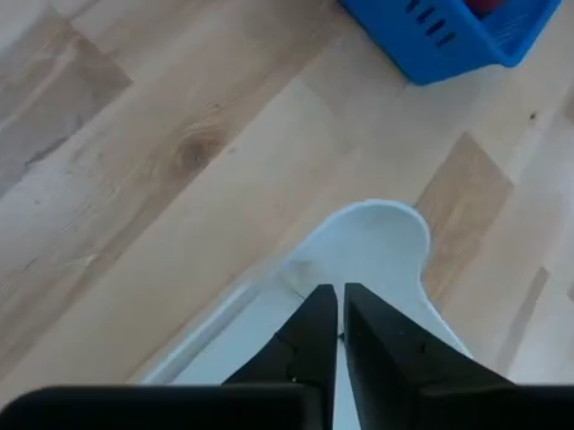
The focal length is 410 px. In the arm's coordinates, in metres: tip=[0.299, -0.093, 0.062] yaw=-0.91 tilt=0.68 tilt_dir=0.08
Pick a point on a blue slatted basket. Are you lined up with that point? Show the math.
Blue slatted basket: at (439, 43)
Going straight down, the gripper lands at: (262, 306)
Gap right in the image ≈ 0.067 m
Gap up in the image ≈ 0.117 m
Image right, in the arm's axes = (cos(yaw), sin(yaw)) = (cos(-0.91), sin(-0.91)) = (0.614, -0.790)
Image up, in the arm's axes = (-sin(yaw), cos(yaw)) = (0.790, 0.614)
Move = gap right × image right + gap up × image up = 0.067 × (0.614, -0.790) + 0.117 × (0.790, 0.614) = (0.134, 0.019) m
Goal = tip + move = (0.299, -0.093) + (0.134, 0.019) = (0.433, -0.074) m
Distance to move = √(0.134² + 0.019²) = 0.135 m
Lined up (within 0.02 m)? 0.135 ≥ 0.02, so no
